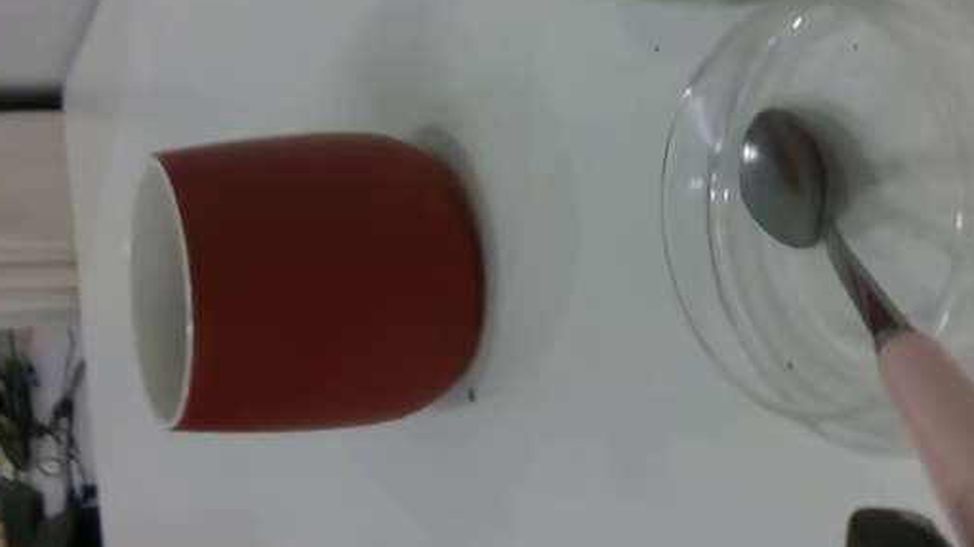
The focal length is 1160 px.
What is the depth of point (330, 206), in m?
0.326
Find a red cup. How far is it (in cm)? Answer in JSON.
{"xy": [307, 275], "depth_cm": 31.5}
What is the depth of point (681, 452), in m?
0.273
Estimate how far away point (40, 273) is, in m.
0.936
